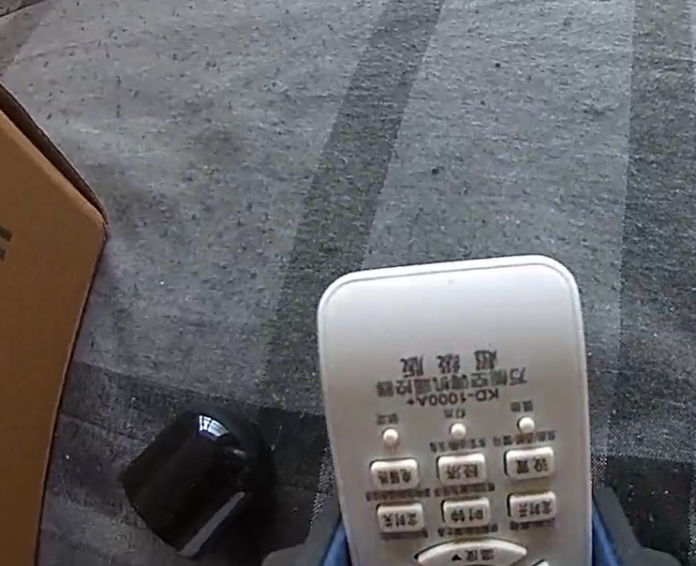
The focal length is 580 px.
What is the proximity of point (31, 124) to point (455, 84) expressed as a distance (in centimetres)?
16.8

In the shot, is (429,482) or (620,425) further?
(620,425)

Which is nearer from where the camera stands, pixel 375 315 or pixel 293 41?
pixel 375 315

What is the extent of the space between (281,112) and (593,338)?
0.517 feet

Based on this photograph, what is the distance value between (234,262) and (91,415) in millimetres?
82

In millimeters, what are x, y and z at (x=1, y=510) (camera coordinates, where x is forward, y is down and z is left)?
(173, 76, 133)

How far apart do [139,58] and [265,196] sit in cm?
14.0

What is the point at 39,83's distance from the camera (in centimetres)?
31.0

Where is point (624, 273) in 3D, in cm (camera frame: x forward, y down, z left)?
(17.7, -0.5, -9.1)

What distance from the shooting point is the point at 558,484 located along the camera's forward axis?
92mm

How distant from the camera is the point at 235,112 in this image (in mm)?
248

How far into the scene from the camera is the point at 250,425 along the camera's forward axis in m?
0.171

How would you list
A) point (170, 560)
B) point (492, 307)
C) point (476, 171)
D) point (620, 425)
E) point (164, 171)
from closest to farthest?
point (492, 307) < point (620, 425) < point (170, 560) < point (476, 171) < point (164, 171)

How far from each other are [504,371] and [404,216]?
0.388ft

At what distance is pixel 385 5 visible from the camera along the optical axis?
10.17 inches

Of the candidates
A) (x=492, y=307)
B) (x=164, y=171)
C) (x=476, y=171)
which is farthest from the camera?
(x=164, y=171)

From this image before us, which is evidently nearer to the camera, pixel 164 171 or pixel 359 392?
pixel 359 392

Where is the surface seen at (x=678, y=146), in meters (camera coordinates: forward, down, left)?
(0.190, -0.056, -0.123)

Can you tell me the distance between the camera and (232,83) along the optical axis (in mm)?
257

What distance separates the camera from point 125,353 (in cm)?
21.3

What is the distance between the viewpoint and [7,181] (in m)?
0.178

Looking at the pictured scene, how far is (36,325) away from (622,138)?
233 millimetres

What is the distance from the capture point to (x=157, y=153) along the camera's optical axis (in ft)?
0.823
